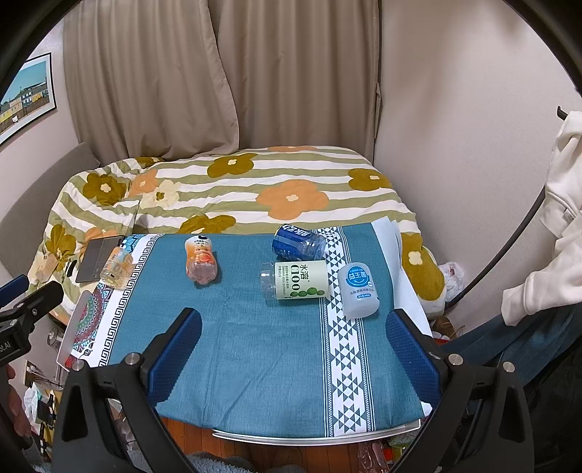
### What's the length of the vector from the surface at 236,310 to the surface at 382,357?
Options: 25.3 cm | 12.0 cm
25.3 cm

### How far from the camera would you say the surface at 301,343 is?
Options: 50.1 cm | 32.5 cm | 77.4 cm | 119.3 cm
32.5 cm

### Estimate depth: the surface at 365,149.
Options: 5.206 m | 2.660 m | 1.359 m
1.359 m

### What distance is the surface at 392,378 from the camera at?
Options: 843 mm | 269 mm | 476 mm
269 mm

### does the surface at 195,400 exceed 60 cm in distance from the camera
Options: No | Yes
No

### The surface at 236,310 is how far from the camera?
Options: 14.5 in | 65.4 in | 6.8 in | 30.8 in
14.5 in

